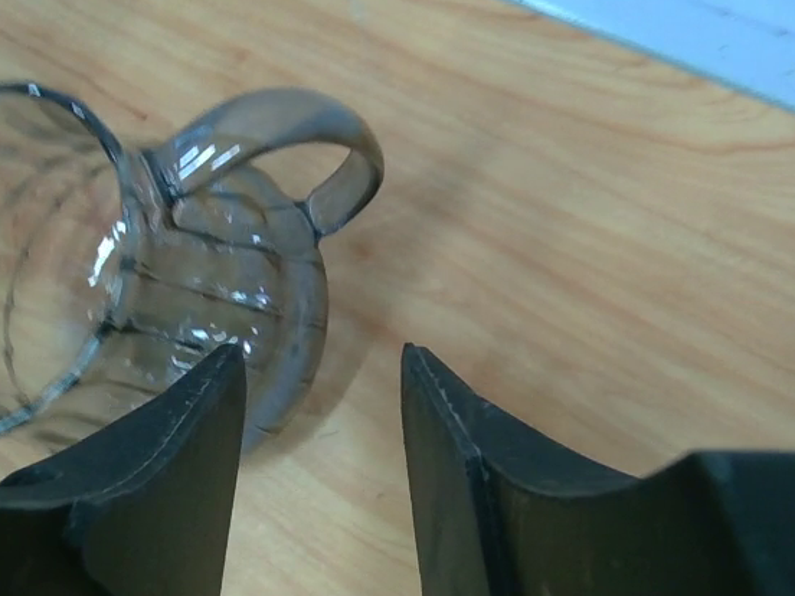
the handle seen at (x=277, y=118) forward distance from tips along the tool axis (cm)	3.5
